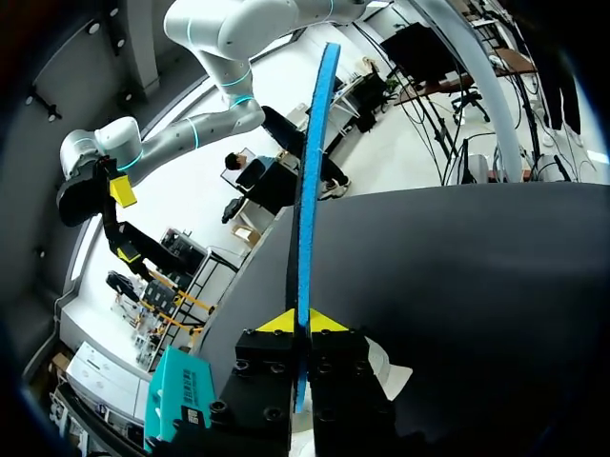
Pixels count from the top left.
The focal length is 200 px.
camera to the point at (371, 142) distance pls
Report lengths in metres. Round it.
2.7 metres.
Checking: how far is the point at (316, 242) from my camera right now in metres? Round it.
0.5 metres.
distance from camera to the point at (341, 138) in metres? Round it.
3.9 metres.
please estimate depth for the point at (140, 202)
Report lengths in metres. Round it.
2.3 metres.
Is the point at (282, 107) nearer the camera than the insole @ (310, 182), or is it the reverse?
The insole @ (310, 182).
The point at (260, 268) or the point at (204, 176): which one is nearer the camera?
The point at (260, 268).
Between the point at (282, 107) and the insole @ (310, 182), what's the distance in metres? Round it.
3.8 metres.
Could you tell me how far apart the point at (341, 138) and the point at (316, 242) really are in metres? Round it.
4.0 metres.
